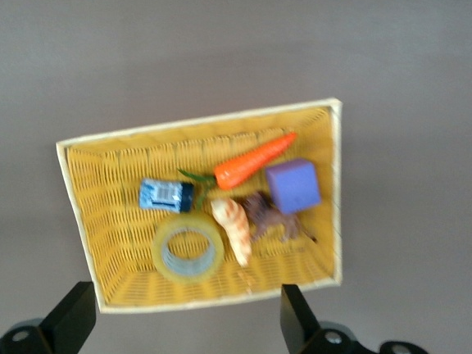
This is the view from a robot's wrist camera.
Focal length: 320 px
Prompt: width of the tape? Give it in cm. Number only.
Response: 11.1

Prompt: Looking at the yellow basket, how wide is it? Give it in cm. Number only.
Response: 38.4

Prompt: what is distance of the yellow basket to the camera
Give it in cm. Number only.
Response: 49.5

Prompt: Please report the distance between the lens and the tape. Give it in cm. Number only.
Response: 51.9

